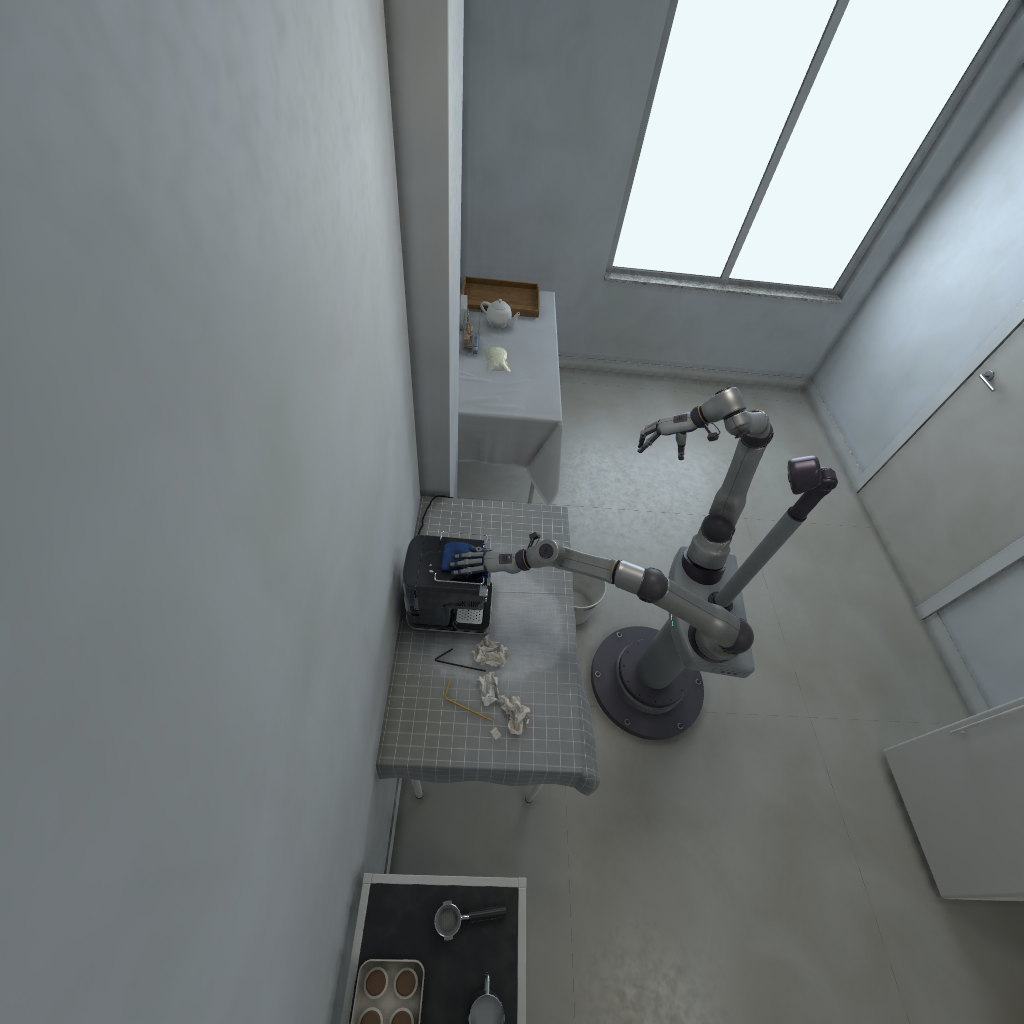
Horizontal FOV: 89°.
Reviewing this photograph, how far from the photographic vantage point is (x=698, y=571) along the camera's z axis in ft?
6.20

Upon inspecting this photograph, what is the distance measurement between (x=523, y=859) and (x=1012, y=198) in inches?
150.70

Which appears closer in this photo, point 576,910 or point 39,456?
point 39,456

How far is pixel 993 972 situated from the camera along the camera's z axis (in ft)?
6.35

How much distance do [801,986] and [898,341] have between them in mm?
3362

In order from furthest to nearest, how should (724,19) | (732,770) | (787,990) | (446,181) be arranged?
1. (724,19)
2. (732,770)
3. (787,990)
4. (446,181)

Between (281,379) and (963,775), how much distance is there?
2.69 m

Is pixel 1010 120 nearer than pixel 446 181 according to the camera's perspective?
No

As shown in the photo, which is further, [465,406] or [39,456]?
[465,406]

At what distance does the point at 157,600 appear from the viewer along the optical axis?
41.6 cm

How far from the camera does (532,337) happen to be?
114.05 inches

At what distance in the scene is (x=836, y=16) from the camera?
2.47m

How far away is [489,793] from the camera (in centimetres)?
214.6

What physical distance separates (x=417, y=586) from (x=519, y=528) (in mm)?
636

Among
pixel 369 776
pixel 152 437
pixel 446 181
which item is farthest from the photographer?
pixel 369 776

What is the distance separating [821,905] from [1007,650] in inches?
58.30

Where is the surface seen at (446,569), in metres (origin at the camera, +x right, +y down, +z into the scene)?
(-0.199, 0.175, 1.570)

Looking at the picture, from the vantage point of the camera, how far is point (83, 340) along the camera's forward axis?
0.32 metres

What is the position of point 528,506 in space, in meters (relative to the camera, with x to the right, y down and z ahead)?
(0.069, -0.023, 2.144)

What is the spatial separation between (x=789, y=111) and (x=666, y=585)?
2.92 metres

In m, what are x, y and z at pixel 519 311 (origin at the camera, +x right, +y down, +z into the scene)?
(0.044, -1.165, 2.994)

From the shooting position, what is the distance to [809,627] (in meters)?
2.77

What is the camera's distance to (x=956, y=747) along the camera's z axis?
2011 mm
